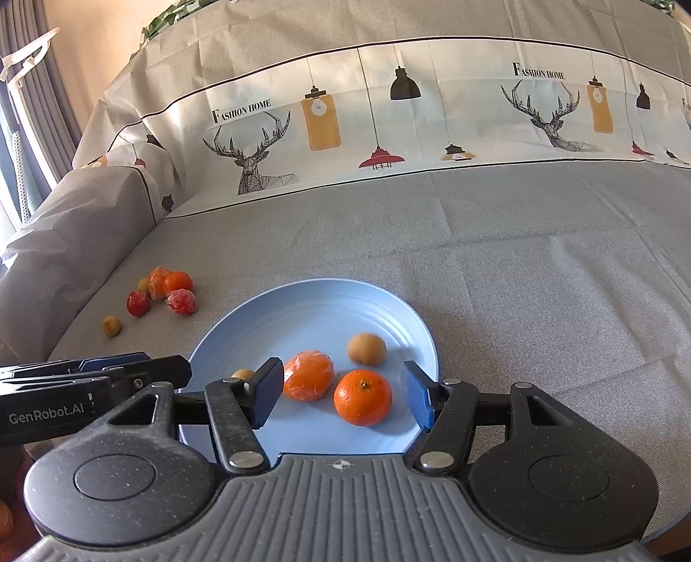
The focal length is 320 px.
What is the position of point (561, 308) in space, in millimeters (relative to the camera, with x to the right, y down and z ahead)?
(197, 16, 241)

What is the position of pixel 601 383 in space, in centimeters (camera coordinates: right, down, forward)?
(19.6, 7.0, 17.8)

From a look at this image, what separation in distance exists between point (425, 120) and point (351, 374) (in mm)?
515

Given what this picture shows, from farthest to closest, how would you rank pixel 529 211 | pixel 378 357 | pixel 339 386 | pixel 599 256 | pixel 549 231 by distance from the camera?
pixel 529 211 → pixel 549 231 → pixel 599 256 → pixel 378 357 → pixel 339 386

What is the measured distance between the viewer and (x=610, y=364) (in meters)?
0.186

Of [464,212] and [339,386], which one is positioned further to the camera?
[464,212]

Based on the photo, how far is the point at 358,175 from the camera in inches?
20.60

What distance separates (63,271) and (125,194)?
0.176 metres

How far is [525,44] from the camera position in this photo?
0.425 metres

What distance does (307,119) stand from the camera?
0.560 m

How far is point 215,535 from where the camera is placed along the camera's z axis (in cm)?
3.6

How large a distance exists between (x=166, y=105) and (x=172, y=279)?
46.2 centimetres

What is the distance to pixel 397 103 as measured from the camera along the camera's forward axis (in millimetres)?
527

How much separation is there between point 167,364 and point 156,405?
0.098 metres

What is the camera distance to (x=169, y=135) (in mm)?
575

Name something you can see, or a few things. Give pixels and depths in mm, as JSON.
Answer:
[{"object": "blue plate", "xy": [311, 311], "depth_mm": 296}]

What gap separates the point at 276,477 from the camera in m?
0.053

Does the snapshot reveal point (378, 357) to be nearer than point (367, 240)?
Yes
